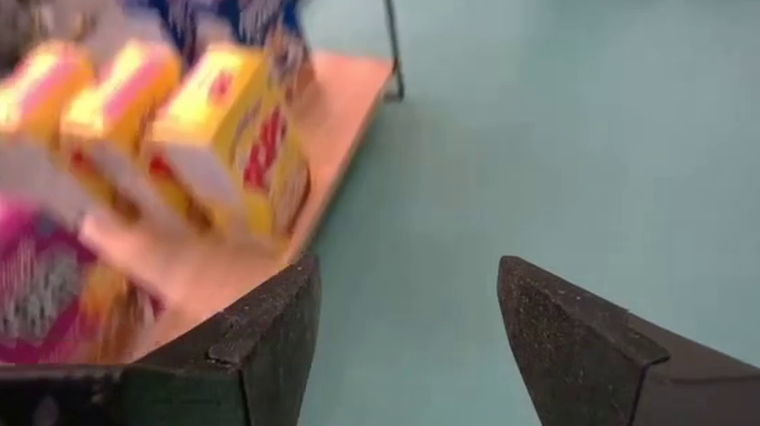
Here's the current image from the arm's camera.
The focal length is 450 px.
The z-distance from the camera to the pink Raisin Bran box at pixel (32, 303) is 22cm.
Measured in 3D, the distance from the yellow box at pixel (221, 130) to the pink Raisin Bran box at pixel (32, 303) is 13cm.
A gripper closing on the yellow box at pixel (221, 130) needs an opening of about 7cm.
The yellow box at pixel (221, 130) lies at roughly 23cm from the camera.
